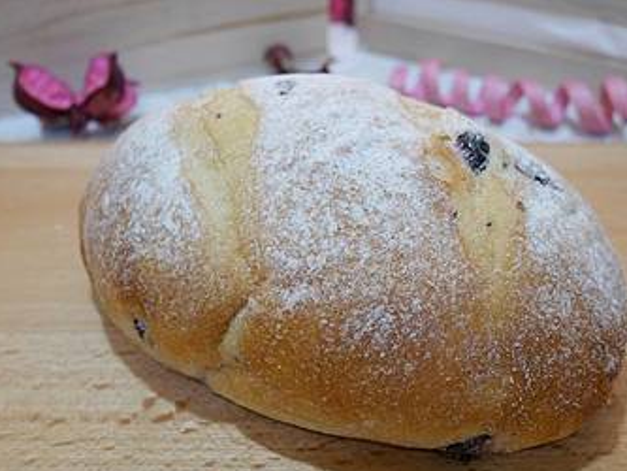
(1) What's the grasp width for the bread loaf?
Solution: about 9.5cm
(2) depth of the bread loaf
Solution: about 34.6cm
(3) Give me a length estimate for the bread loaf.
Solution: about 15.5cm
